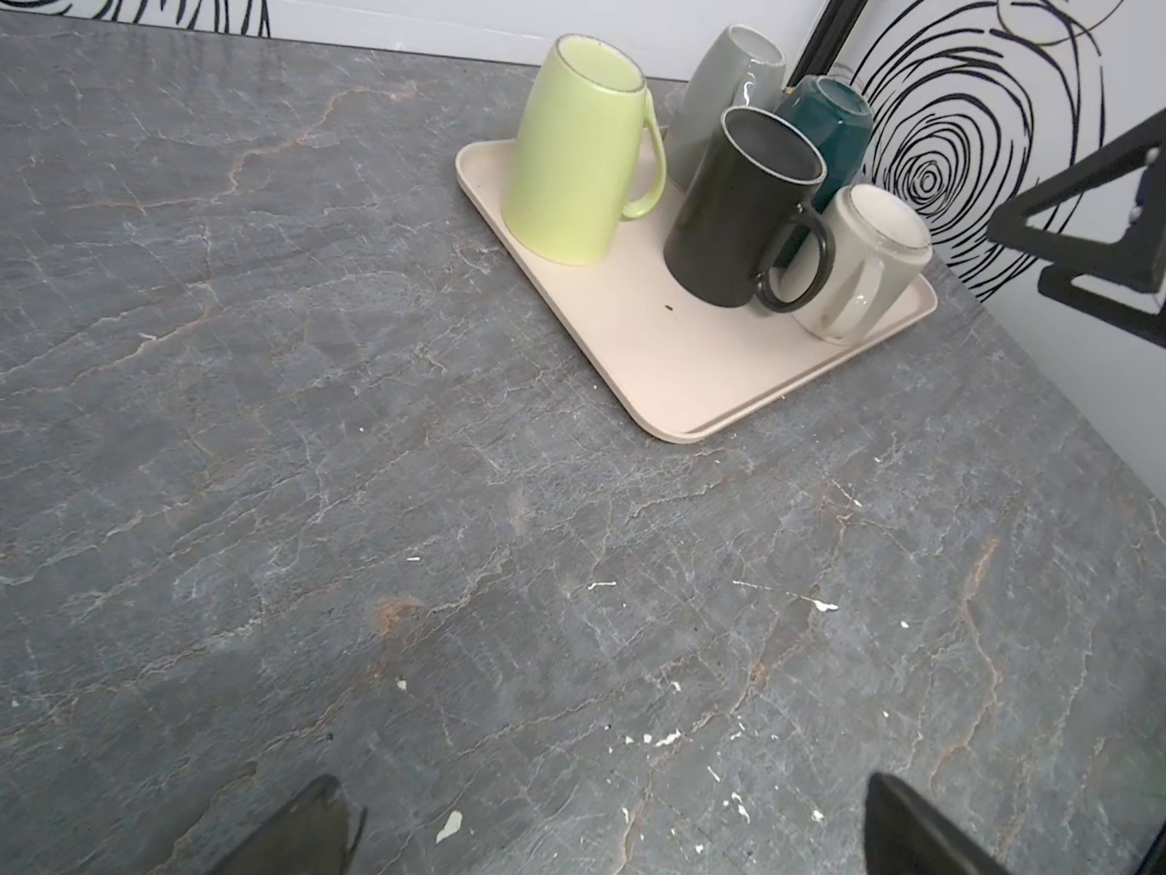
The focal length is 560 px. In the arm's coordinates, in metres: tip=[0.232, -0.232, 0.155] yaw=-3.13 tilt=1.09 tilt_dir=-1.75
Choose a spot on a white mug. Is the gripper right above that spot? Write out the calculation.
White mug: at (881, 232)
Going straight down, the gripper lands at: (480, 838)
Gap right in the picture ≈ 0.226 m
Gap up in the picture ≈ 0.340 m
Picture right, in the arm's axes = (cos(yaw), sin(yaw)) = (cos(-3.13), sin(-3.13)) = (-1.000, -0.012)
Picture up, in the arm's axes = (-sin(yaw), cos(yaw)) = (0.012, -1.000)
Move = gap right * picture right + gap up * picture up = 0.226 * (-1.000, -0.012) + 0.340 * (0.012, -1.000) = (-0.222, -0.343) m
New position = tip + move = (0.232, -0.232) + (-0.222, -0.343) = (0.010, -0.575) m
Length of the move = sqrt((-0.222)^2 + (-0.343)^2) = 0.409 m
Lined up (within 0.02 m)? 0.409 >= 0.02, so no
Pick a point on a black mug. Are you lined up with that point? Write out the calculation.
Black mug: at (760, 173)
Going straight down, the gripper lands at: (480, 838)
Gap right in the picture ≈ 0.120 m
Gap up in the picture ≈ 0.333 m
Picture right, in the arm's axes = (cos(yaw), sin(yaw)) = (cos(-3.13), sin(-3.13)) = (-1.000, -0.012)
Picture up, in the arm's axes = (-sin(yaw), cos(yaw)) = (0.012, -1.000)
Move = gap right * picture right + gap up * picture up = 0.120 * (-1.000, -0.012) + 0.333 * (0.012, -1.000) = (-0.116, -0.334) m
New position = tip + move = (0.232, -0.232) + (-0.116, -0.334) = (0.116, -0.566) m
Length of the move = sqrt((-0.116)^2 + (-0.334)^2) = 0.354 m
Lined up (within 0.02 m)? 0.354 >= 0.02, so no
